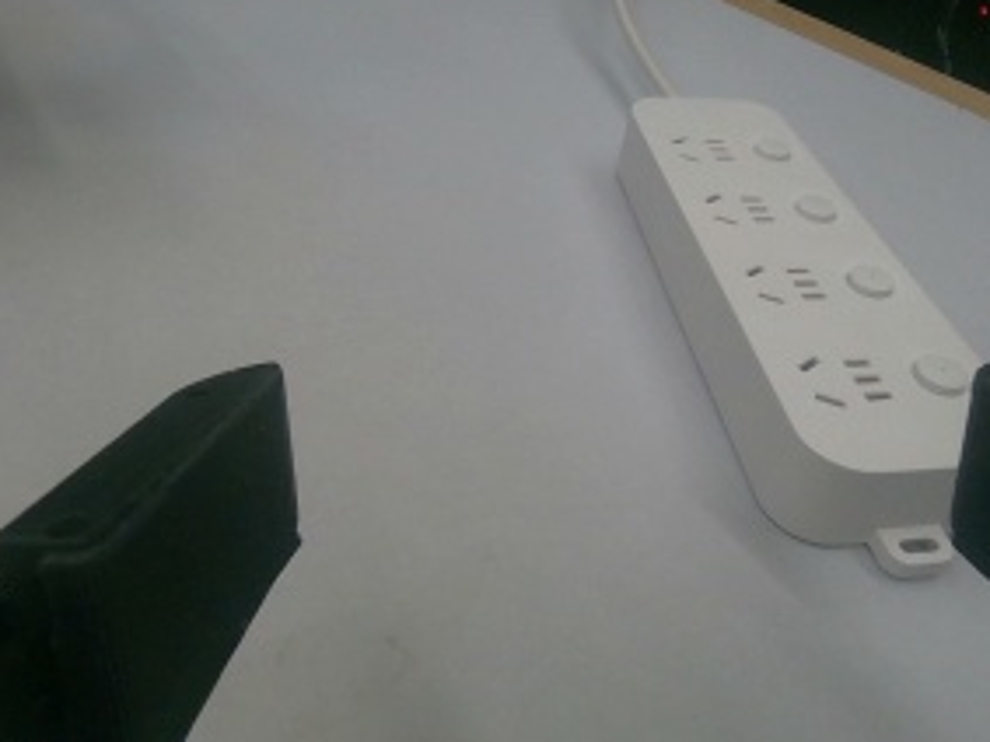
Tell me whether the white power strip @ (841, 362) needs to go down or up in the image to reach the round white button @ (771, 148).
up

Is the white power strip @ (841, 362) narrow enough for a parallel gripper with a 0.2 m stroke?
yes

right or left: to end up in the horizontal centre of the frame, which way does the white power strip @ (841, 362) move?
left

